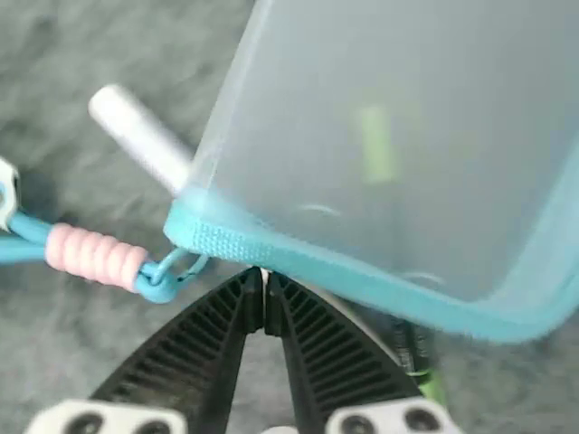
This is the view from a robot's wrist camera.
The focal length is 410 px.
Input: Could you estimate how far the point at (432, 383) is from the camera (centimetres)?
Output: Around 15.8 cm
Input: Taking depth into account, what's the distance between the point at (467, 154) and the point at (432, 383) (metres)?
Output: Around 0.089 m
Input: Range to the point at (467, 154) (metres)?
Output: Around 0.150 m
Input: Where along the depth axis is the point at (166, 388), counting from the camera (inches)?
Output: Around 3.3 in
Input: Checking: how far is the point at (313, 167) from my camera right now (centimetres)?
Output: Around 14.9 cm
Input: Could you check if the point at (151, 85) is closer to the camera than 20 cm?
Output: Yes
